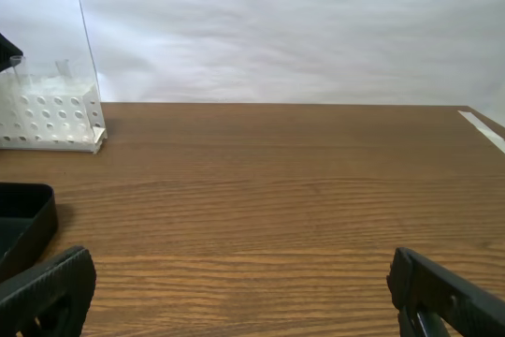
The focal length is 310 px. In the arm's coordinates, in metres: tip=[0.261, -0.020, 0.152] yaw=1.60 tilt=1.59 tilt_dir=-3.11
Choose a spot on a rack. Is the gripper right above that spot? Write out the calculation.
Rack: at (32, 118)
Where the gripper would land: below the image
Gap right in the image ~ -0.304 m
Gap up in the image ~ 0.301 m
Image right, in the arm's axes = (cos(yaw), sin(yaw)) = (cos(1.60), sin(1.60)) = (-0.029, 1.000)
Image up, in the arm's axes = (-sin(yaw), cos(yaw)) = (-1.000, -0.029)
Move = gap right * image right + gap up * image up = -0.304 * (-0.029, 1.000) + 0.301 * (-1.000, -0.029) = (-0.292, -0.313) m
New position = tip + move = (0.261, -0.020) + (-0.292, -0.313) = (-0.031, -0.333) m
Distance to move = sqrt((-0.292)**2 + (-0.313)**2) = 0.428 m
Lined up (within 0.02 m)? 0.428 >= 0.02, so no
